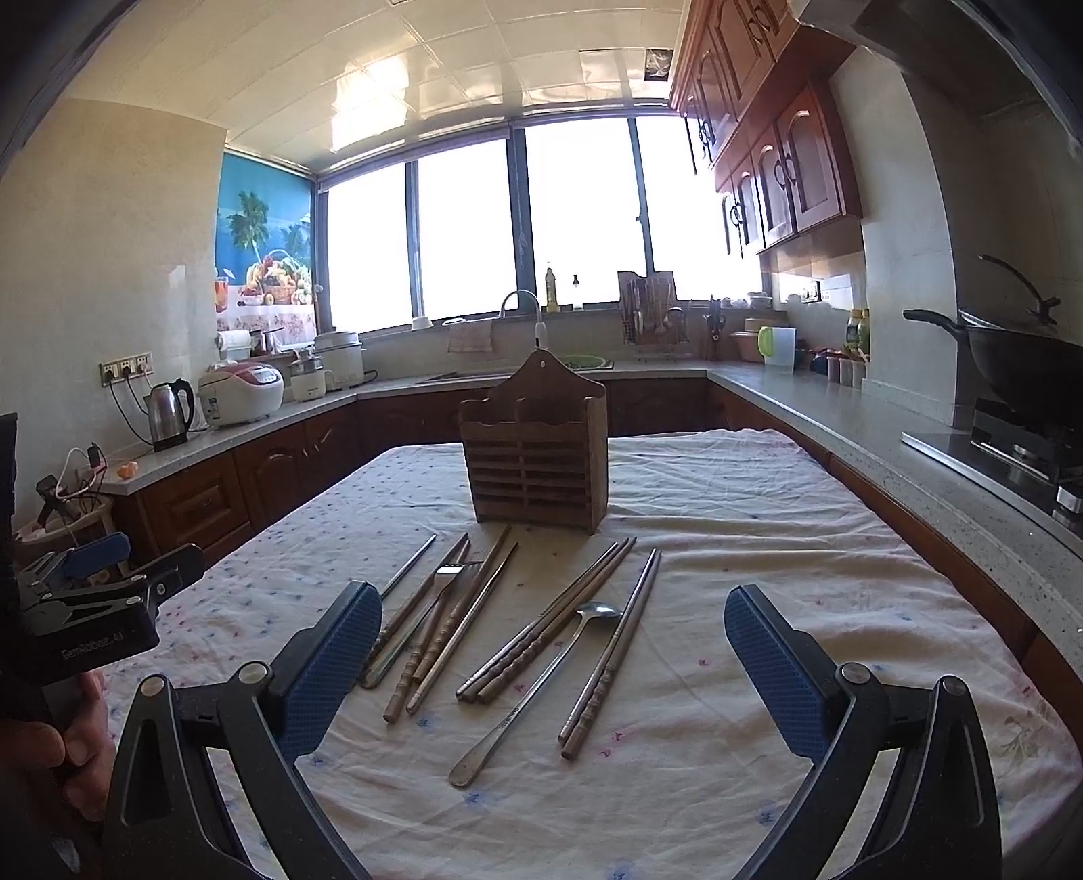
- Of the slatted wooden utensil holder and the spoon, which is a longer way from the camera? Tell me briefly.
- The slatted wooden utensil holder is deeper.
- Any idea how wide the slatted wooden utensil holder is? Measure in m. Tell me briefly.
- Probably around 0.154 metres.
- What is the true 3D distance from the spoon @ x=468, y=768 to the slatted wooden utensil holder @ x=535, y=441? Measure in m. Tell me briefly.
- Looks like 0.307 metres.
